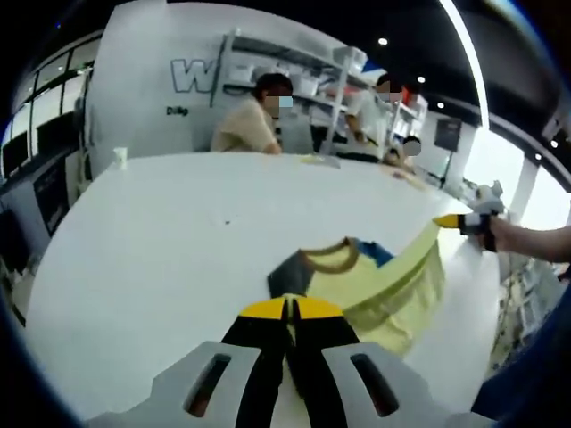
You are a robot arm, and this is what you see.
how far away is the point at [354, 99] from the camera in this shot
[metres]
=> Close to 1.46 m.
How far is the point at [155, 205] away from the point at [292, 252] (metres)?
=> roughly 0.35 m
Taking the point at [155, 205] as the closer one, how much farther is the point at [410, 104] (metres)?
=> 3.03 m behind.
